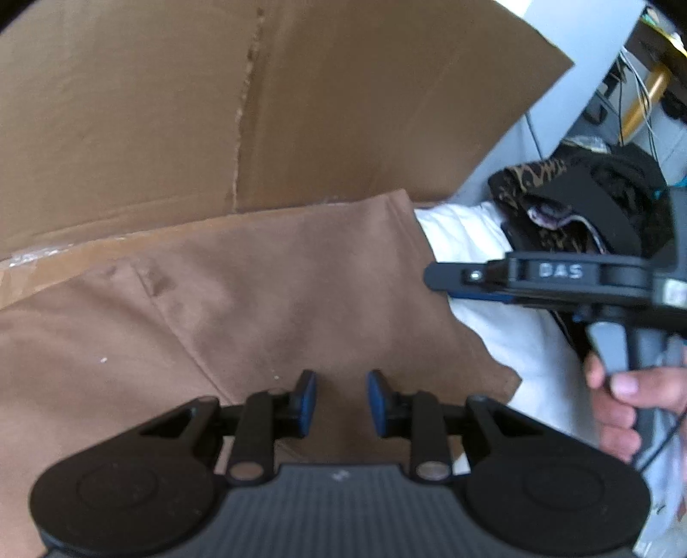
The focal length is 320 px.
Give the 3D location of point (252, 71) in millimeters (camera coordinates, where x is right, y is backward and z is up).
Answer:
(-48, -143, 129)

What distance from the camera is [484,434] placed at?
0.070 metres

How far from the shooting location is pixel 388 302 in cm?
20.7

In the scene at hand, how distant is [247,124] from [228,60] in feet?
0.159

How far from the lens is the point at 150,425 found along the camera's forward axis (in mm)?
72

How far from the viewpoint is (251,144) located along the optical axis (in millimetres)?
196

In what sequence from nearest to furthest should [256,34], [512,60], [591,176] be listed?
[256,34], [512,60], [591,176]

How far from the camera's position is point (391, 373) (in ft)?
0.584

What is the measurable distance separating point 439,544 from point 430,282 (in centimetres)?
18.4

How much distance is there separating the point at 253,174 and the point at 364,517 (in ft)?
0.753

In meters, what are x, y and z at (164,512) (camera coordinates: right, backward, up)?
(-0.031, -0.041, -0.039)

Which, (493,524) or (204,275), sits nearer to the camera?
(493,524)

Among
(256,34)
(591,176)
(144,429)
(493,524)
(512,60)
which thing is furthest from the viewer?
(591,176)

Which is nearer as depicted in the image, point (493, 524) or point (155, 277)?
point (493, 524)

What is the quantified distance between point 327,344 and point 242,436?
10.9cm

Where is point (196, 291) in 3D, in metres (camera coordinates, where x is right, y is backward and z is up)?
(-0.082, -0.172, 0.003)

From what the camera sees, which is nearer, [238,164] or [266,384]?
[266,384]

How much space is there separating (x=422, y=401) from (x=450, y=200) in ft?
0.973

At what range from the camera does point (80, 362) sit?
12.7 cm

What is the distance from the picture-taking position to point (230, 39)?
0.127 m

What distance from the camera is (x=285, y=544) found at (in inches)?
1.54

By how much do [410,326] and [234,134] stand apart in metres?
0.174

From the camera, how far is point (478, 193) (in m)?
0.349
